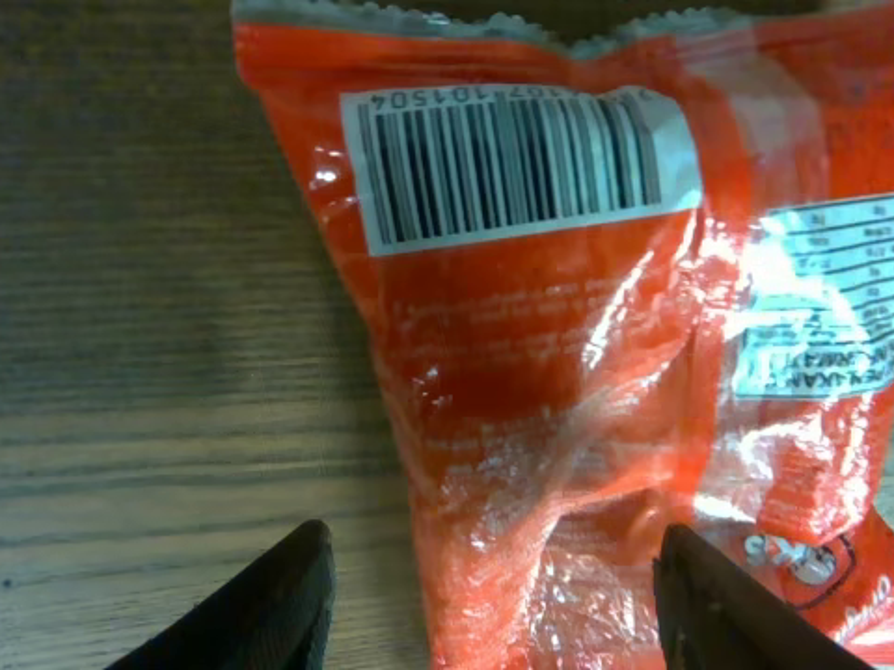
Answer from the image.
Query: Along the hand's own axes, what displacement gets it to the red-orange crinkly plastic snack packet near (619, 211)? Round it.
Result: 2 centimetres to the right; 5 centimetres up; 1 centimetre forward
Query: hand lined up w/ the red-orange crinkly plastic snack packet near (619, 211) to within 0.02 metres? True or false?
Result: false
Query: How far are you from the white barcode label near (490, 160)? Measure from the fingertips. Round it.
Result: approximately 6 centimetres
